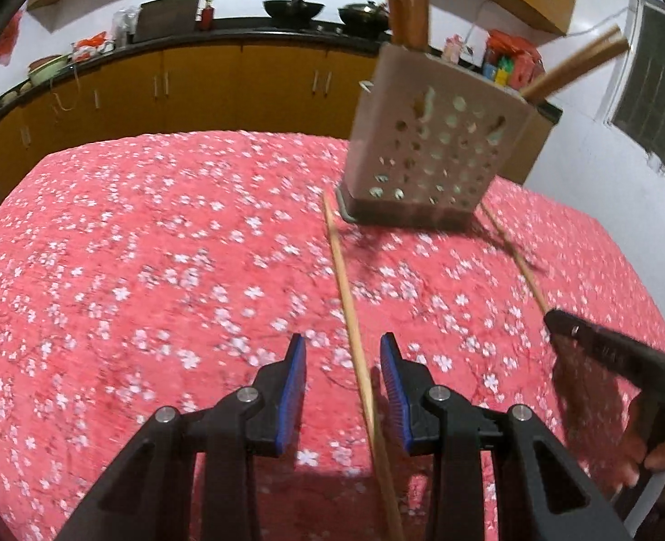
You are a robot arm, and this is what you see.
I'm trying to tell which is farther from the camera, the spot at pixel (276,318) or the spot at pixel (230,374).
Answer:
The spot at pixel (276,318)
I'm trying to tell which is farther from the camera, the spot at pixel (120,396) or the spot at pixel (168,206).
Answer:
The spot at pixel (168,206)
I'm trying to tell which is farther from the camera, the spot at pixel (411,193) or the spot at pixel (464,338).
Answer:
The spot at pixel (411,193)
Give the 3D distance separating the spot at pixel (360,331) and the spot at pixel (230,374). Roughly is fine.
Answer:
78 mm
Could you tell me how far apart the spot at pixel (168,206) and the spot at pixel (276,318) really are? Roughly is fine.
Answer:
146 mm
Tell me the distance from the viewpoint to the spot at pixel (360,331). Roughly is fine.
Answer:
162 mm
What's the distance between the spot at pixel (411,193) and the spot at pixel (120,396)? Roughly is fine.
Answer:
245 mm
